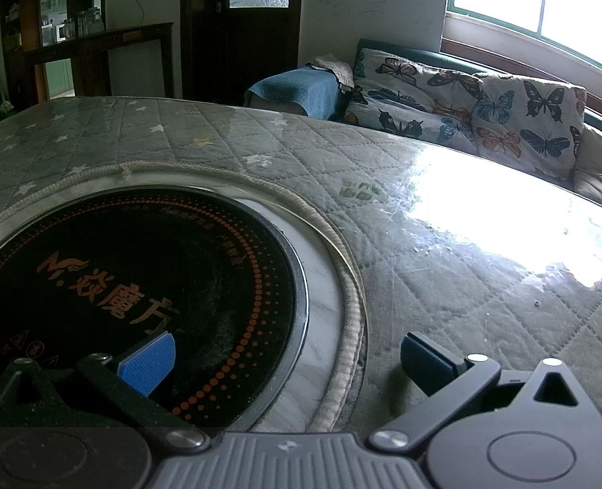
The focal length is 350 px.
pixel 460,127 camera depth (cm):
138.0
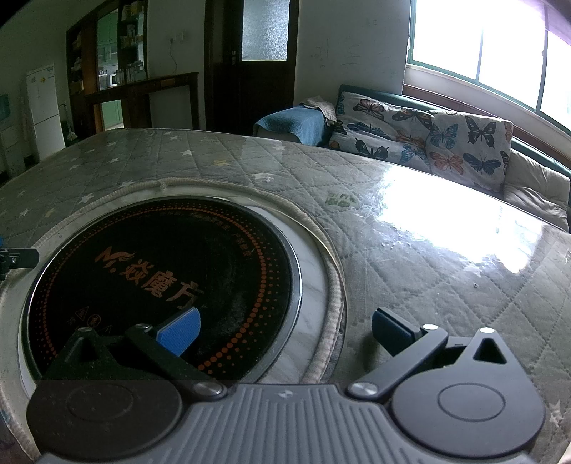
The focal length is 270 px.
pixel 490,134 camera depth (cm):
113.8
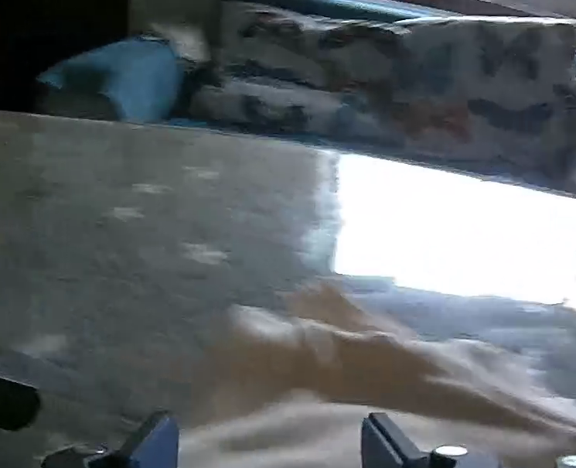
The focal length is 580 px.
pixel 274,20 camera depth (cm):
174.1
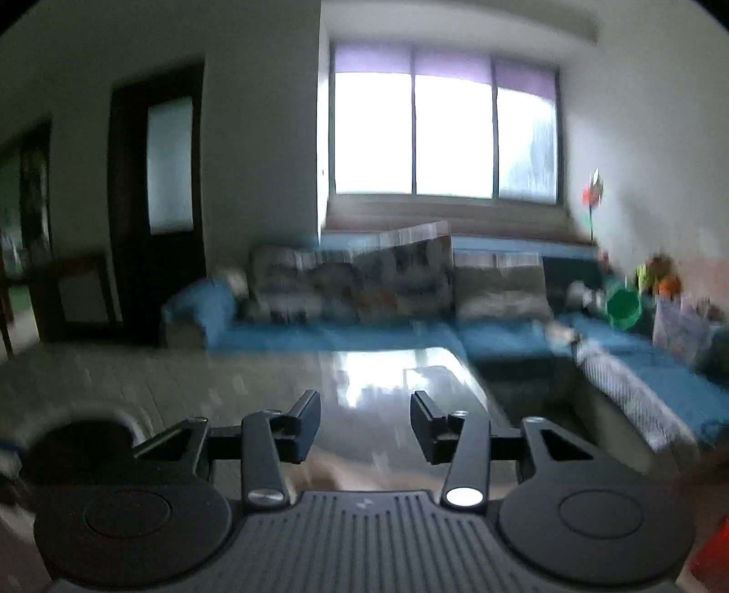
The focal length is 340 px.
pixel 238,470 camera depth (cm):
35.2
